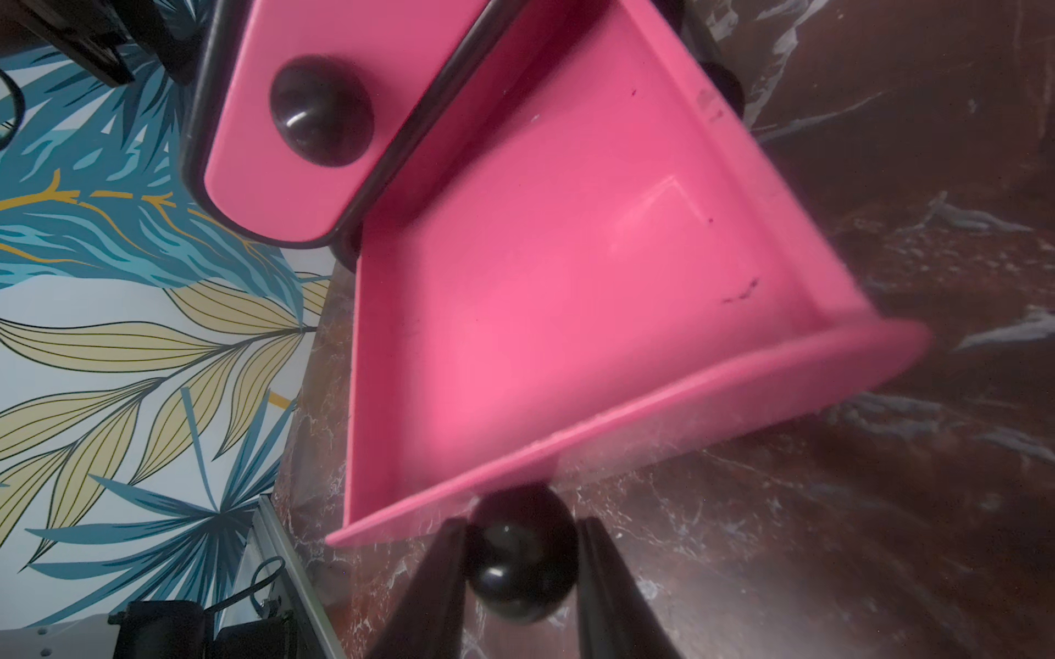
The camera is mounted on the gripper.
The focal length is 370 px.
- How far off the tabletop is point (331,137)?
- It's 5.9 inches up.
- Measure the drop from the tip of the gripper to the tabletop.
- The tips are 3.8 inches up.
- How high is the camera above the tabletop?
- The camera is at 6.8 inches.
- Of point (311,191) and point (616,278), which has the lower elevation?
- Point (616,278) is lower.
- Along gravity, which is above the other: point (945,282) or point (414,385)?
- Point (414,385) is higher.
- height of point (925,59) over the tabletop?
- Its height is 0.0 inches.
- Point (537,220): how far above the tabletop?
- Its height is 3.3 inches.
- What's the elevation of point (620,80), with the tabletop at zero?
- It's 3.3 inches up.
